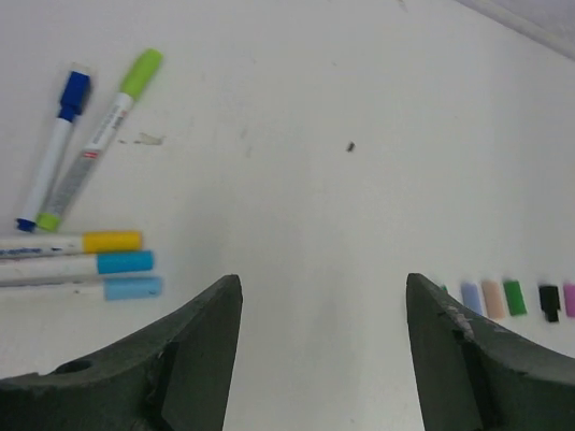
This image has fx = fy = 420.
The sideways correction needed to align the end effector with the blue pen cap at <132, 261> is 113 mm left.
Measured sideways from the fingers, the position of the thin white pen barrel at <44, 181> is 164 mm left.
